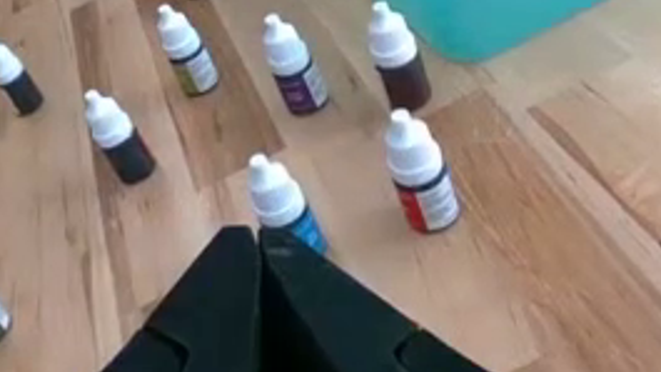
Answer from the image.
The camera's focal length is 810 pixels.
pixel <467, 93> observed depth	346 mm
pixel <417, 215> distance from lens	297 mm
camera-nearest of pixel <537, 268> and pixel <569, 1>	Pixel <537, 268>
